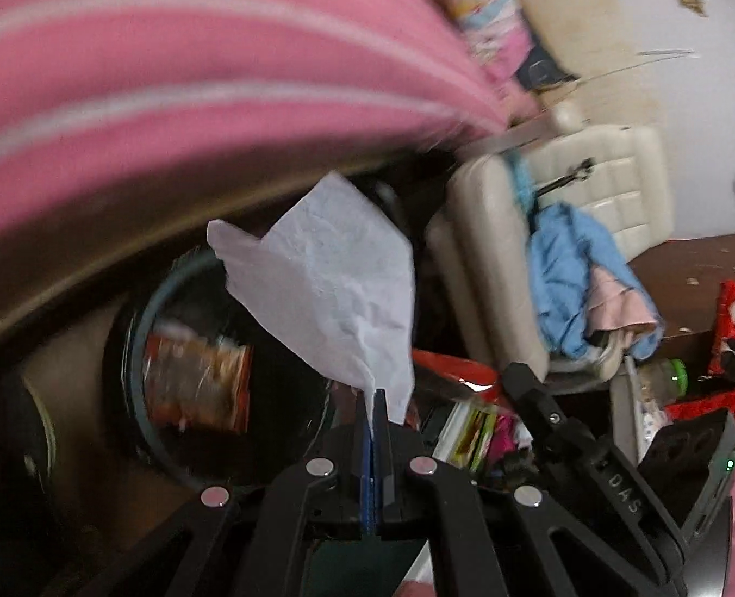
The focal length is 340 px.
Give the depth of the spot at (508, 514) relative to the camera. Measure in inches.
Approx. 2.4 in.
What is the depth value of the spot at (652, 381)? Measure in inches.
Approx. 25.6 in.
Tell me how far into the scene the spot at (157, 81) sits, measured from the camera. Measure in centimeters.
Approx. 12.7 cm.
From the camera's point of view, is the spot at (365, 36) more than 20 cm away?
Yes.
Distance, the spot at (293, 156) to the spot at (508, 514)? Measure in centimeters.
Approx. 34.7 cm.
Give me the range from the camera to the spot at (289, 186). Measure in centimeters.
Approx. 46.7 cm.
